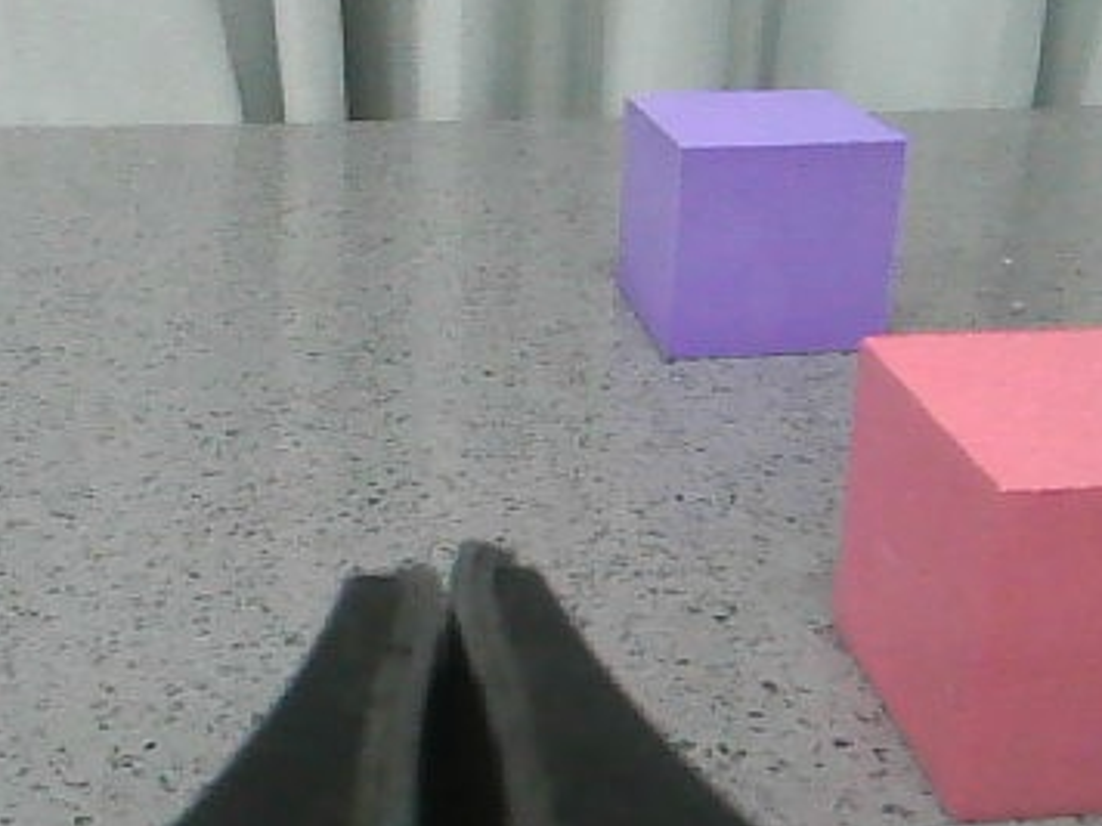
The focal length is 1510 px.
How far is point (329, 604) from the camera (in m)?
0.296
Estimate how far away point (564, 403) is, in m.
0.384
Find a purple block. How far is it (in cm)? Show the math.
Location: (763, 199)
Edges: (620, 224), (896, 224)
Span in pixels = 896 - 620 = 276 px
Physical span ≈ 7.9 cm
Distance = focal length · physical span / span in pixels = 1510 · 7.9 / 276 = 43.2 cm
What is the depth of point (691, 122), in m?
0.413
